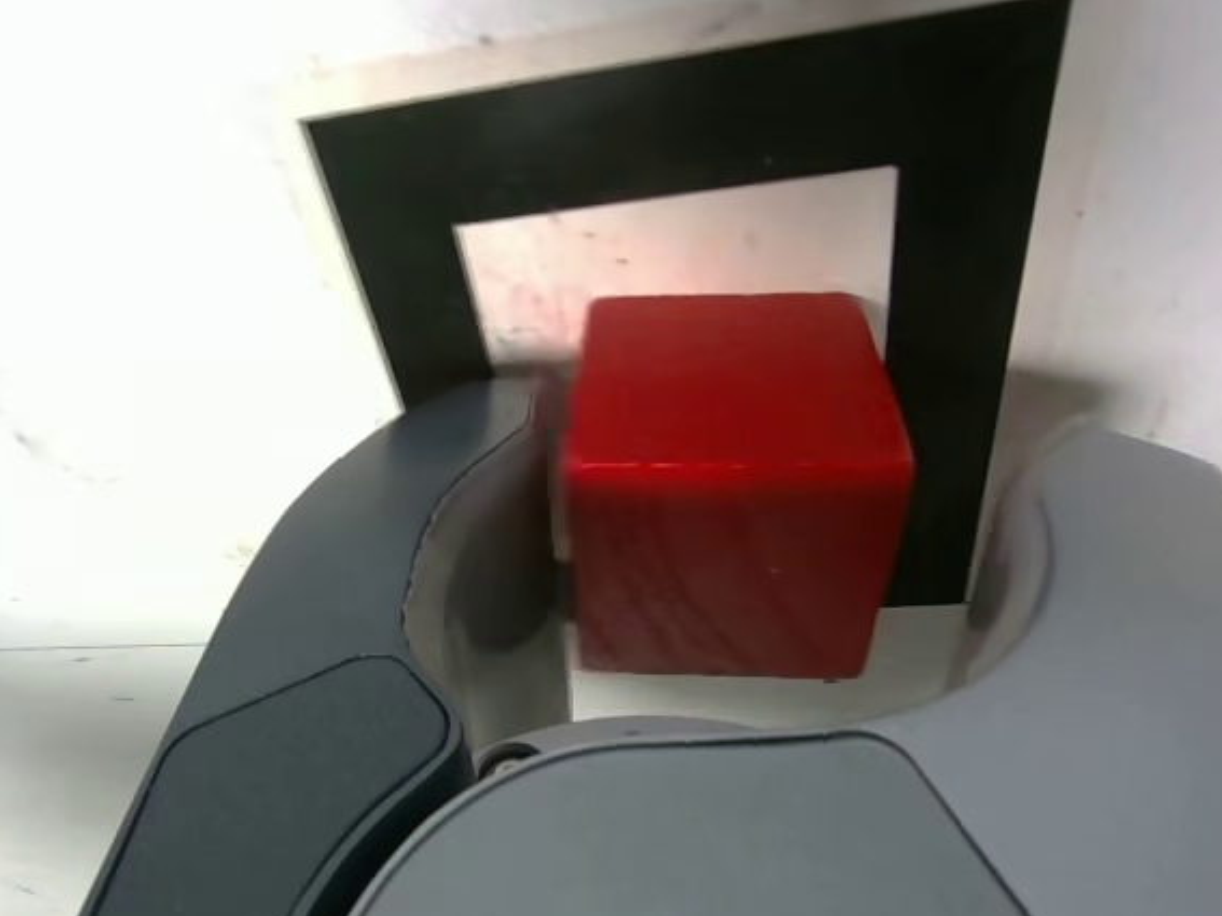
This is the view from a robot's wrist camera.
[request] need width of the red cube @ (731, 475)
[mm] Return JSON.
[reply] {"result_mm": 39}
